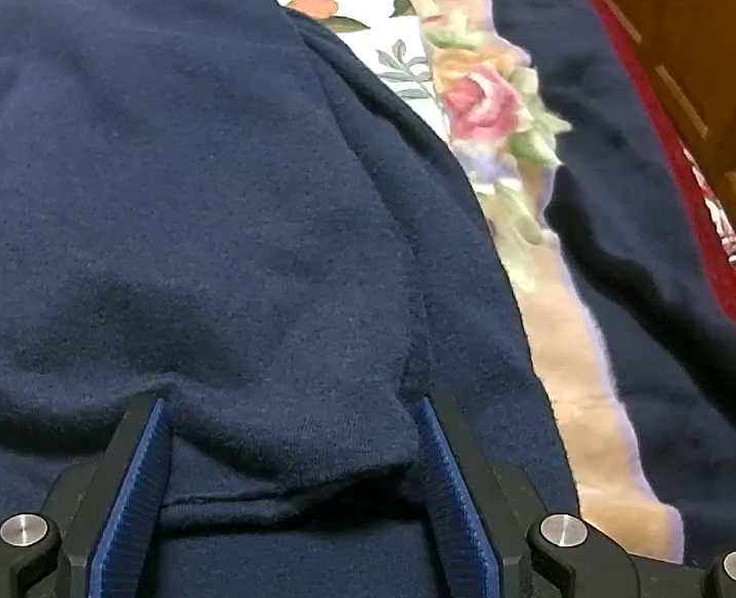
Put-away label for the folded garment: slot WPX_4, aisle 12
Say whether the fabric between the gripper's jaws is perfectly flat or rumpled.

Rumpled, with raised folds

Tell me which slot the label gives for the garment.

The label gives slot WPX_4.

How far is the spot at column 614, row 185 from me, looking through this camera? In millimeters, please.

570 mm

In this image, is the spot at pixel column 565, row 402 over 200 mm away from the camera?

yes

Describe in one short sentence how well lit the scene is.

The scene is lit well enough to see the fabrics clearly, with some dark shadows in the folds.

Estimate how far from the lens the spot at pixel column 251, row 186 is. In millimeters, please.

143 mm

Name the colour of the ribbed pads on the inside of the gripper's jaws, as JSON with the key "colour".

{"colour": "blue"}

